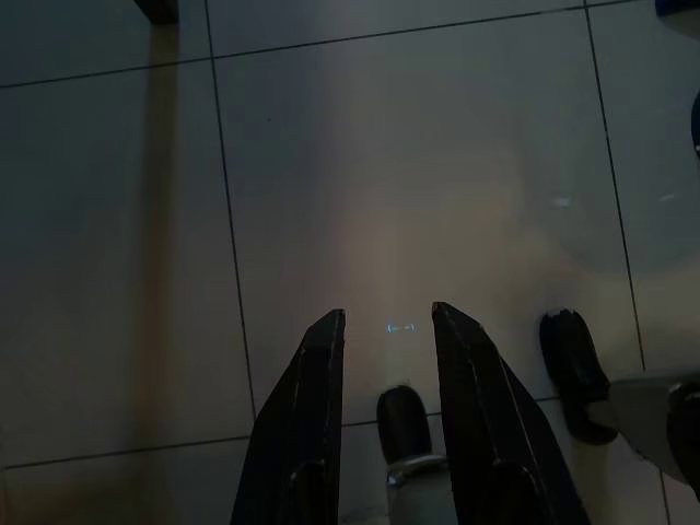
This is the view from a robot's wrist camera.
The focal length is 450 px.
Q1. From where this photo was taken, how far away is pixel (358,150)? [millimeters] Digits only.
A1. 631

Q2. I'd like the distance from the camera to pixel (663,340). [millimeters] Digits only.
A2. 619

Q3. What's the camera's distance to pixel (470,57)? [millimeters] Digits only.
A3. 634

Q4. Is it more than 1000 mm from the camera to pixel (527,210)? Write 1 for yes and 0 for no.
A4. 0

